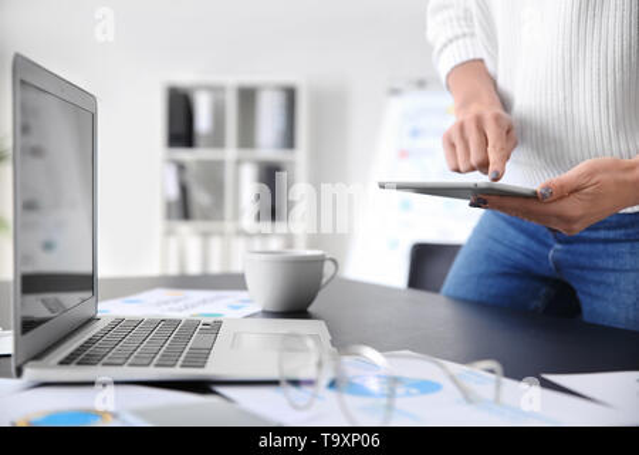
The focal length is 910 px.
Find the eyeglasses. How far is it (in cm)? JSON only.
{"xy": [358, 378], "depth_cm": 63.8}
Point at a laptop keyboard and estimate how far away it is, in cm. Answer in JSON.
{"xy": [148, 344], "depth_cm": 69.5}
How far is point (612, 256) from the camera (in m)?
0.973
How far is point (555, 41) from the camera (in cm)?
97.6
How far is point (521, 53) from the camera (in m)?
1.037
